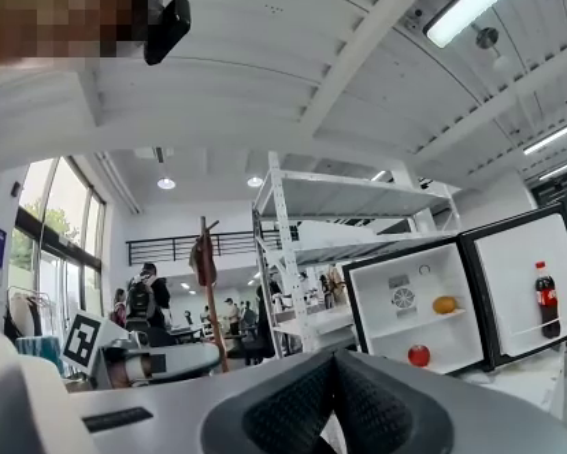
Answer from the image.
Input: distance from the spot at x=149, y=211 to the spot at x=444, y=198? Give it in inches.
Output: 297.3 inches.
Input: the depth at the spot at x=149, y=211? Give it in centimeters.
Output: 641.6 centimeters.
